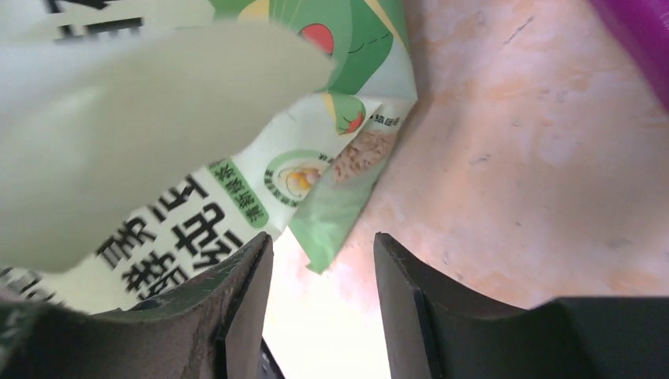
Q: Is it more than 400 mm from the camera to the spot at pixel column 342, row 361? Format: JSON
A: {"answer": false}
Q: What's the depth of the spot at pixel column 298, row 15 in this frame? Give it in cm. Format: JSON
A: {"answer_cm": 15.5}
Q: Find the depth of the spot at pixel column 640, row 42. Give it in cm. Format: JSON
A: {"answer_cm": 9.6}
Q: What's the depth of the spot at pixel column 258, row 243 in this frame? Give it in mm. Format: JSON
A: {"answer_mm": 128}
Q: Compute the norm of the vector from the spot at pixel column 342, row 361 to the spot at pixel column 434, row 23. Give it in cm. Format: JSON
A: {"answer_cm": 21.9}
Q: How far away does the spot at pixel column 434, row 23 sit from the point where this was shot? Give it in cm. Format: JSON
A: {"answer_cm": 18.5}
